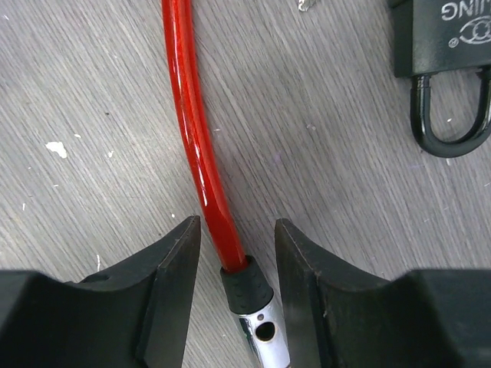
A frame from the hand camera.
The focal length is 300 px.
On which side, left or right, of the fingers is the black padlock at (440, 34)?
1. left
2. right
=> 2
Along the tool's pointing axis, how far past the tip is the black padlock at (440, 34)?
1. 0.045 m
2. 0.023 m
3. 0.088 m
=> 1
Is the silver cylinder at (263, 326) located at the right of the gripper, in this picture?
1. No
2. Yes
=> 2
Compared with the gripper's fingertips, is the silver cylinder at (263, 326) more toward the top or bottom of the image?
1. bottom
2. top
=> 1
